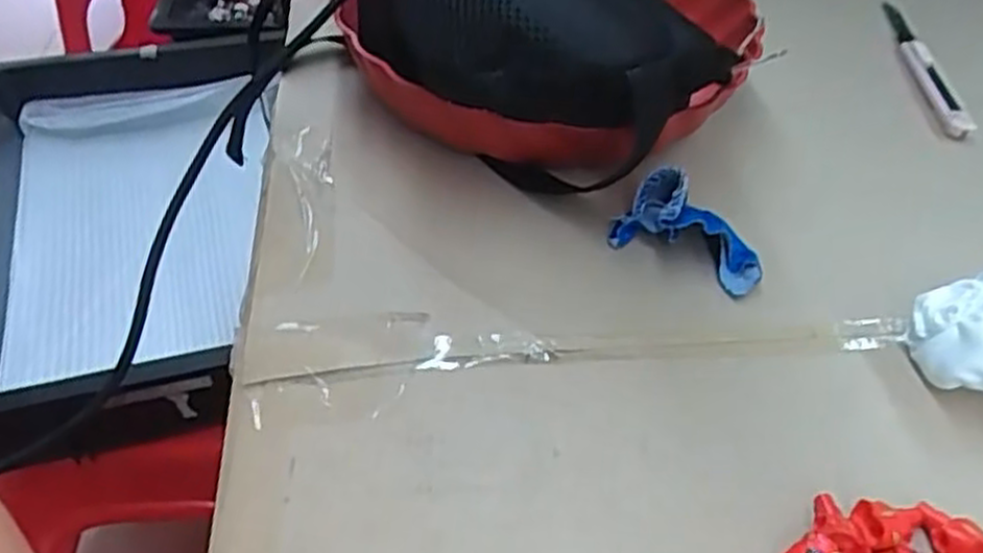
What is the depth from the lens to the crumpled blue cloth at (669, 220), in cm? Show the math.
Opposite edges: (611, 221), (759, 283)
Physical size across the line of sight ≈ 7.3 cm
Size in the image = sqrt((759 - 611)^2 + (283 - 221)^2) = 160 px
Focal length ≈ 830 px
Depth = focal length * physical size / size in the image = 830 * 7.3 / 160 = 37.9 cm
